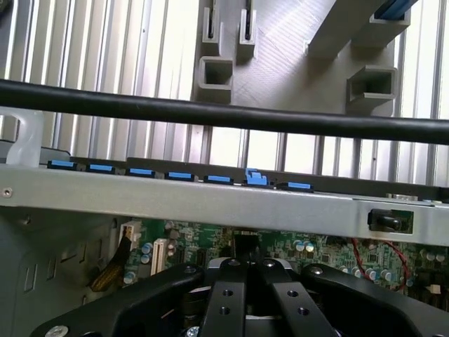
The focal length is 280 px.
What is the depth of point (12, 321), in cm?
13.9
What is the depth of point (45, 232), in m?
0.16
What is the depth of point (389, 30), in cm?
25.6
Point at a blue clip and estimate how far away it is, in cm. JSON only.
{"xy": [255, 178], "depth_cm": 15.1}
